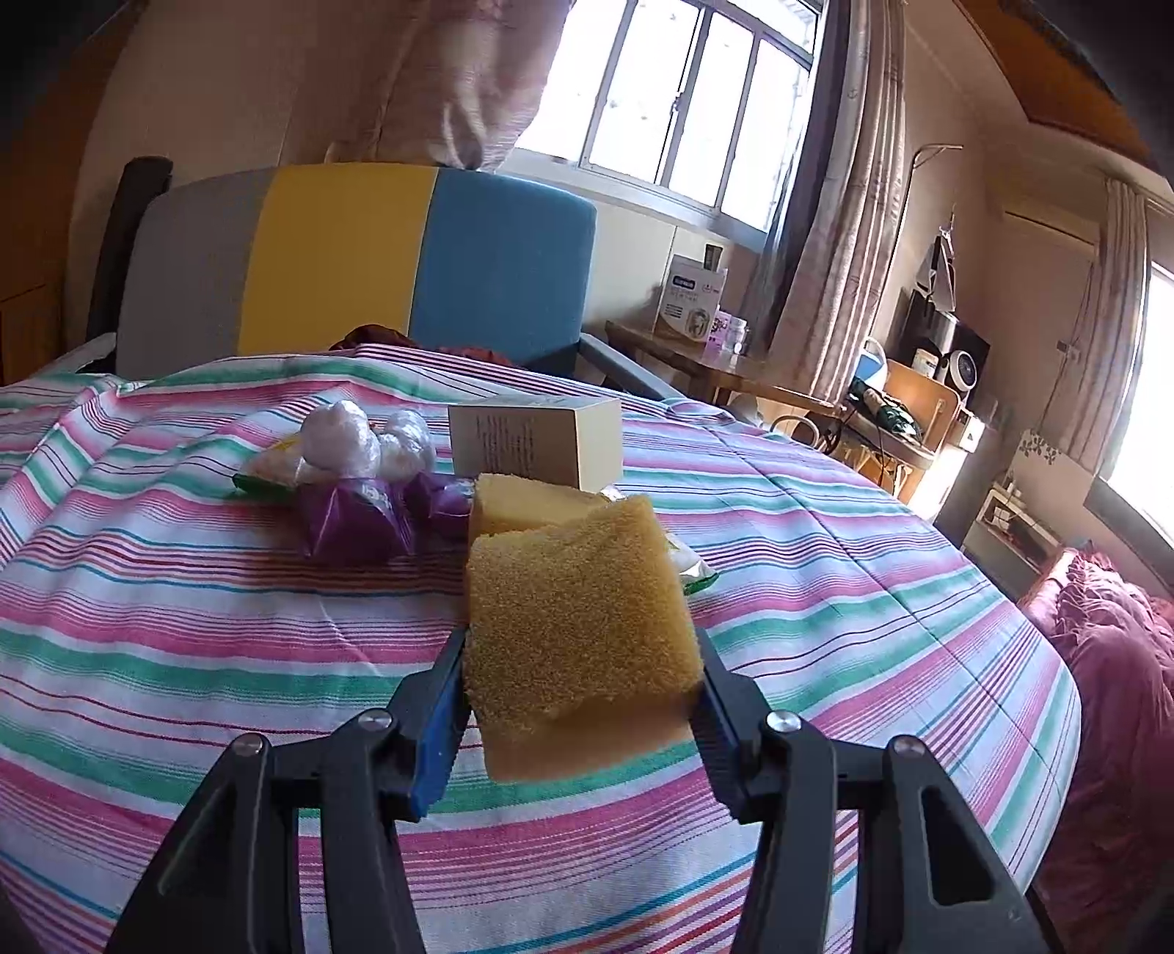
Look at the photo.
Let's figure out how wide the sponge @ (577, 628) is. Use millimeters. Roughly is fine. about 53 mm
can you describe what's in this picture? a black gripper is holding a yellow sponge over a striped cloth with a small box and some wrapped items on it, in a room with a chair, curtains and windows.
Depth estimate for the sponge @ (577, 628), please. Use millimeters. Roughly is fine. about 101 mm
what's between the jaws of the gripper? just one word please sponge
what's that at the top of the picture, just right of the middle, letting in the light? it's a window with several panes.
